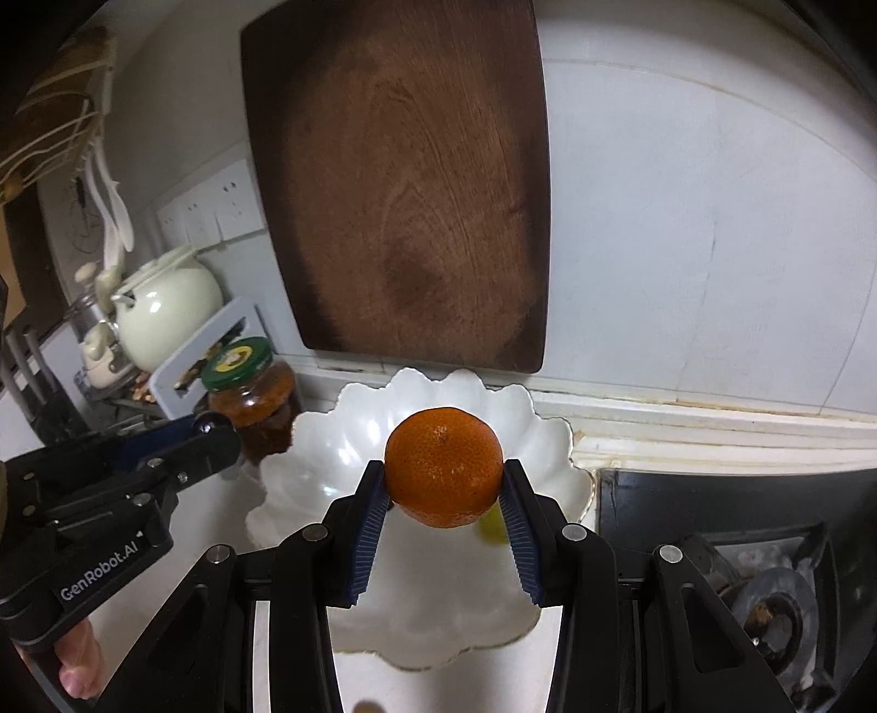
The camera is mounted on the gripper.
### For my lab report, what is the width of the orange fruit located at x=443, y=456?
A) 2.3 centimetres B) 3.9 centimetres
B)

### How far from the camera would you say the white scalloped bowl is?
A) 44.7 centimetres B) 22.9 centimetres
B)

